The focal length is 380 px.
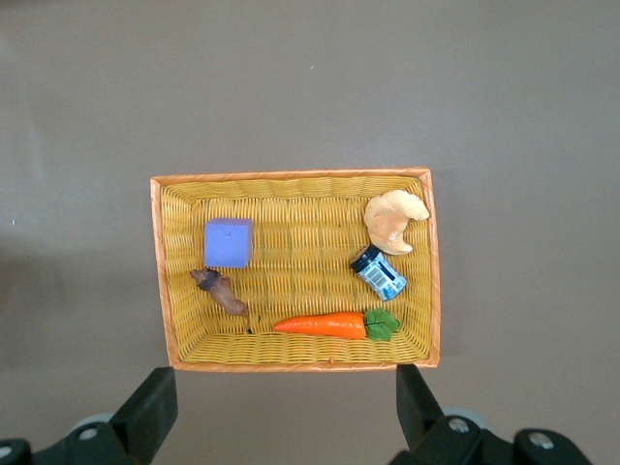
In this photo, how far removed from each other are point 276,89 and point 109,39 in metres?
0.274

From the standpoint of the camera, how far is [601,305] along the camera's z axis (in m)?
0.578

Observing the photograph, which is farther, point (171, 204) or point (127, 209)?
point (127, 209)

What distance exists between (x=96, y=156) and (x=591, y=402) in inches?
34.64

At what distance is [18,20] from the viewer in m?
0.584

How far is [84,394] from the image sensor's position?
0.622 meters

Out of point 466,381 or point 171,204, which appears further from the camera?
point 466,381

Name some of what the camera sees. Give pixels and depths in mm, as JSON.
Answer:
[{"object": "yellow basket", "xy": [292, 366], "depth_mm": 539}]

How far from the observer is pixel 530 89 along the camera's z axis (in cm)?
55.9

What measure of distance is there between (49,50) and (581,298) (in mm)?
920

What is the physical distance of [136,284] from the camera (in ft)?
1.989

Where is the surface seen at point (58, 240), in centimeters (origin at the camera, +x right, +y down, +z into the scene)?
(-41.4, 1.1, 60.7)

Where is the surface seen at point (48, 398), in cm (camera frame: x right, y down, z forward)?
(-44.3, 27.7, 62.4)

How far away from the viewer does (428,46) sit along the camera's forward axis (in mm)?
561

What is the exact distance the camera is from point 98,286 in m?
0.609

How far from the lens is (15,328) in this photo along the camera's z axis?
0.619 m

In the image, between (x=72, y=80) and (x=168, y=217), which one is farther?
(x=72, y=80)

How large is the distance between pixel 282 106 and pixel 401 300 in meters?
0.353
